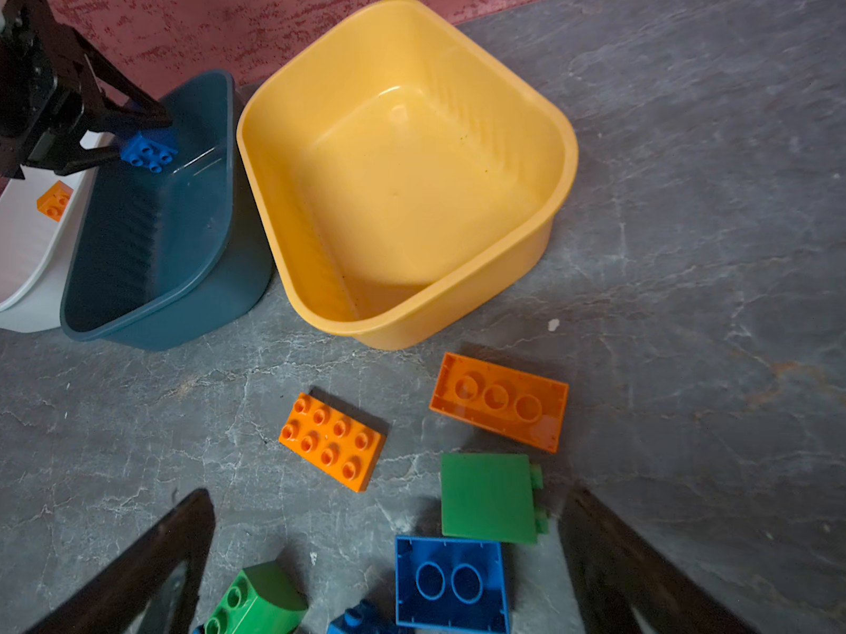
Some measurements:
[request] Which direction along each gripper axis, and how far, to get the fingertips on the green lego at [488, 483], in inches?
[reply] Move the gripper 1.9 in to the right, 1.9 in down and 1.8 in forward.
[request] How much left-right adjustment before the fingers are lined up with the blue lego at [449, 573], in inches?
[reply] Should be 1.3 in to the right.
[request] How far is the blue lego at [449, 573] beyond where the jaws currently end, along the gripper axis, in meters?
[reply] 0.031 m ahead.
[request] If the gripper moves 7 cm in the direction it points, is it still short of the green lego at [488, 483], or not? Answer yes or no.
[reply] No
